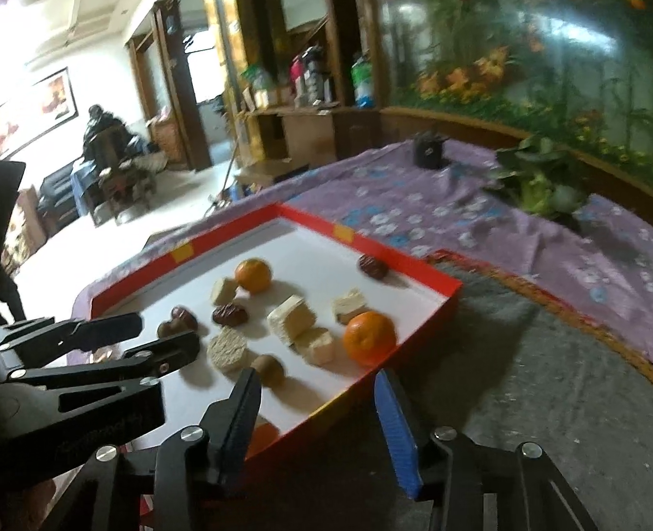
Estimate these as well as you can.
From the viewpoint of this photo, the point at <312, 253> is 31.5 centimeters away.
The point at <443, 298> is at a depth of 22.9 centimeters.
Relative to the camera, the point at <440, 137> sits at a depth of 49.8 centimeters.
